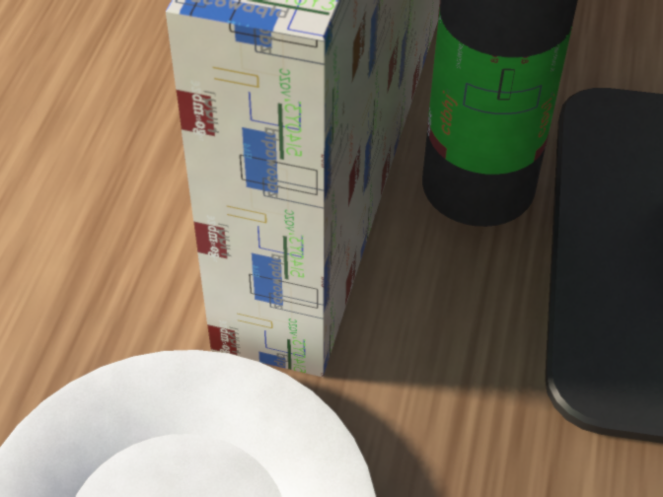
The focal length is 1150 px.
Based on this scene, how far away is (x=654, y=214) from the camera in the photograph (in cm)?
58.2

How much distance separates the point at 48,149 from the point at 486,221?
239 mm

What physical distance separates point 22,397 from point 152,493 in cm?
8.2

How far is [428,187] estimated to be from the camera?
0.594 m

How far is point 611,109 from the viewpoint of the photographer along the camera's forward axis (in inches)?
24.78

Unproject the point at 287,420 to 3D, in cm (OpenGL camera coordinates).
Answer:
(-1.9, -7.6, -50.3)

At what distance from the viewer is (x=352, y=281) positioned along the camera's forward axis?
1.843ft

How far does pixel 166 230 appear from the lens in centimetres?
58.6

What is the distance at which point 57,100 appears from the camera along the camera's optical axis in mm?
645

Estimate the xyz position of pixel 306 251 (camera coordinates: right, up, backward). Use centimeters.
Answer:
(-1.0, -0.1, -46.1)

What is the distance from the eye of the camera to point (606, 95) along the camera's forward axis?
637mm

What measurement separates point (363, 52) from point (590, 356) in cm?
18.3

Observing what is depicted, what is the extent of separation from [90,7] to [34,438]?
305 millimetres

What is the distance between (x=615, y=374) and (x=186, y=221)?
226 mm

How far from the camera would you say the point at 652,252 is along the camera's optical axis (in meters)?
0.567

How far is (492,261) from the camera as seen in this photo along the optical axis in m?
0.575

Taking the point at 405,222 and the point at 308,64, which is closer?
the point at 308,64

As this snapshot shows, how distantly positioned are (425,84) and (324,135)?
26.1 centimetres

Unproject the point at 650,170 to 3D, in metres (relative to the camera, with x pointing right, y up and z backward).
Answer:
(0.167, 0.041, -0.602)
